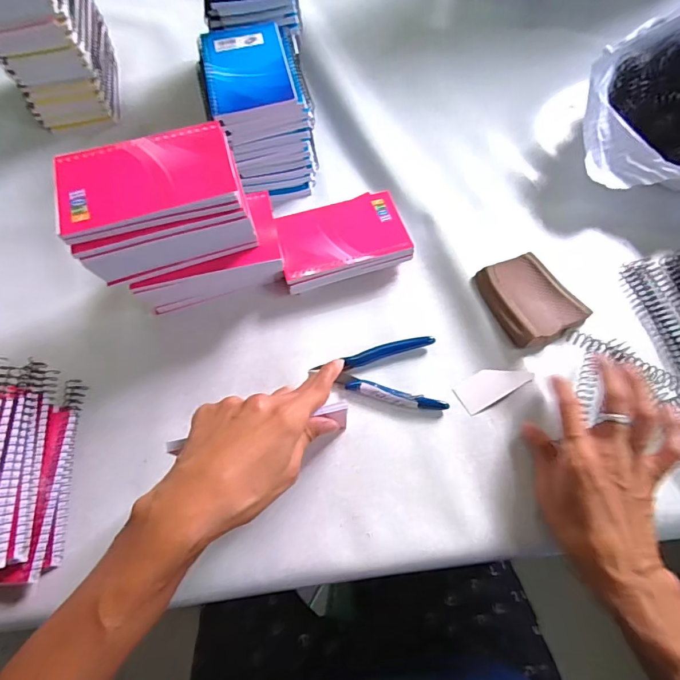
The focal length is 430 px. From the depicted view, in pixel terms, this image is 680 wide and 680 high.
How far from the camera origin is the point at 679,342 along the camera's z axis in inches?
16.24

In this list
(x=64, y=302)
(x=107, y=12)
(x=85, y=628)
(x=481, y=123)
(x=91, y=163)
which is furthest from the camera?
(x=107, y=12)

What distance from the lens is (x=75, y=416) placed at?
394 mm

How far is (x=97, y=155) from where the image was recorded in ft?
1.142

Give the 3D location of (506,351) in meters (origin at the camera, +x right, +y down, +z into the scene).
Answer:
(0.156, 0.010, 0.406)

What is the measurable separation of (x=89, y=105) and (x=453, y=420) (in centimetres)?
59.0

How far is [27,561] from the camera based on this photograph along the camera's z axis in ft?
1.088

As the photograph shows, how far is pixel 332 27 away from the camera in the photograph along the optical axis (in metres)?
0.661

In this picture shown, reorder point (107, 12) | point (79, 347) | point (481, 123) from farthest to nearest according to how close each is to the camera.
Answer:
point (107, 12)
point (481, 123)
point (79, 347)

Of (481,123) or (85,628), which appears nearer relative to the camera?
(85,628)

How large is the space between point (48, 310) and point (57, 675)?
0.372 m

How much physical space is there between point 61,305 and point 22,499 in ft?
0.743

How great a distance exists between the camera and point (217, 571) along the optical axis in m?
0.338

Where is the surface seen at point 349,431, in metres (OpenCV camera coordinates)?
(0.008, 0.082, 0.390)

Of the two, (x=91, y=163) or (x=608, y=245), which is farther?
(x=608, y=245)

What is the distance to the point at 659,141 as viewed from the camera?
47.5 centimetres

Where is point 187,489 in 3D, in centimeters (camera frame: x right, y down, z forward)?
(-8.6, 8.5, 24.6)

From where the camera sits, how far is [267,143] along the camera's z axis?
46.0cm

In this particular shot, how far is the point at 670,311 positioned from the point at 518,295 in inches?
6.00

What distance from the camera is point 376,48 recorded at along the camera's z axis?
26.13 inches

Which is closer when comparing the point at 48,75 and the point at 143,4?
the point at 48,75

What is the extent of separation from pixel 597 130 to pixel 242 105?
38.6 centimetres

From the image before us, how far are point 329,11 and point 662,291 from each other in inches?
24.88
